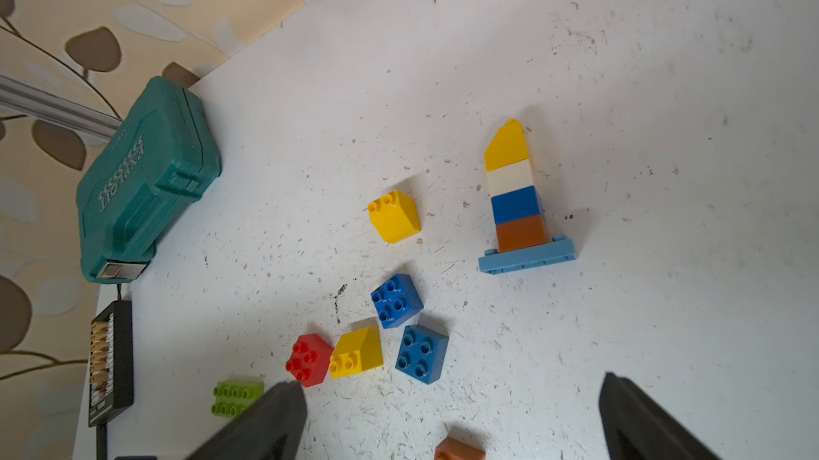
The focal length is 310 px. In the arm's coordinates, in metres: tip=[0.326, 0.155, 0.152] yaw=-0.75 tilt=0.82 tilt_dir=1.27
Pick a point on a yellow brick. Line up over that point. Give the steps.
Yellow brick: at (358, 347)
Going straight down, the gripper lands at: (532, 352)
Gap right in the image ≈ -0.135 m
Gap up in the image ≈ -0.002 m
Image right, in the arm's axes = (cos(yaw), sin(yaw)) = (cos(-0.75), sin(-0.75)) = (0.732, -0.682)
Image up, in the arm's axes = (-sin(yaw), cos(yaw)) = (0.682, 0.732)
Move = gap right × image right + gap up × image up = -0.135 × (0.732, -0.682) + (-0.002) × (0.682, 0.732) = (-0.100, 0.091) m
Goal = tip + move = (0.326, 0.155) + (-0.100, 0.091) = (0.226, 0.246) m
Length of the move = √((-0.100)² + 0.091²) = 0.135 m
Already lined up (within 0.02 m)? 0.135 ≥ 0.02, so no
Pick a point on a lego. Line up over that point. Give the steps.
Lego: at (395, 297)
Going straight down, the gripper lands at: (532, 352)
Gap right in the image ≈ -0.105 m
Gap up in the image ≈ 0.036 m
Image right, in the arm's axes = (cos(yaw), sin(yaw)) = (cos(-0.75), sin(-0.75)) = (0.732, -0.682)
Image up, in the arm's axes = (-sin(yaw), cos(yaw)) = (0.682, 0.732)
Move = gap right × image right + gap up × image up = -0.105 × (0.732, -0.682) + 0.036 × (0.682, 0.732) = (-0.052, 0.098) m
Goal = tip + move = (0.326, 0.155) + (-0.052, 0.098) = (0.274, 0.253) m
Length of the move = √((-0.052)² + 0.098²) = 0.111 m
Already lined up (within 0.02 m)? 0.111 ≥ 0.02, so no
